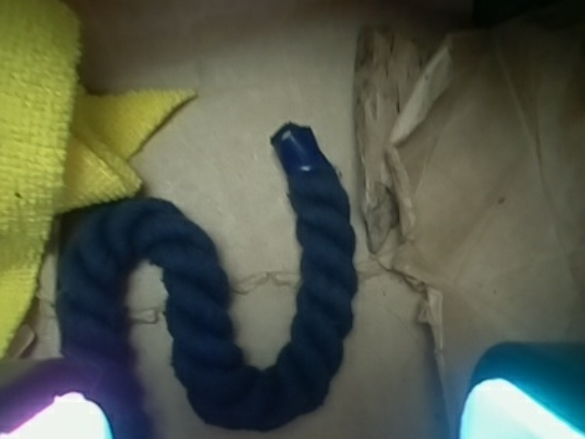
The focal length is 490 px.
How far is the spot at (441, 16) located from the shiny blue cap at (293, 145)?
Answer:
My estimate is 0.063 m.
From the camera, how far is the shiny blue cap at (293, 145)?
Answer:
Somewhere near 0.146 m.
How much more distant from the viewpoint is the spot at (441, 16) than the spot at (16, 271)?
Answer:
The spot at (441, 16) is 0.025 m farther back.
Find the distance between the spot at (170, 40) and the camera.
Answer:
0.145 m.
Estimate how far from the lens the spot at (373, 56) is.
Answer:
I'd say 0.146 m.
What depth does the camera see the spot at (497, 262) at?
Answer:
It's roughly 0.153 m from the lens.
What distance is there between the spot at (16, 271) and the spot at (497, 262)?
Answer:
Around 0.142 m.
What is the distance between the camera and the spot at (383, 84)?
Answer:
That's 0.143 m.
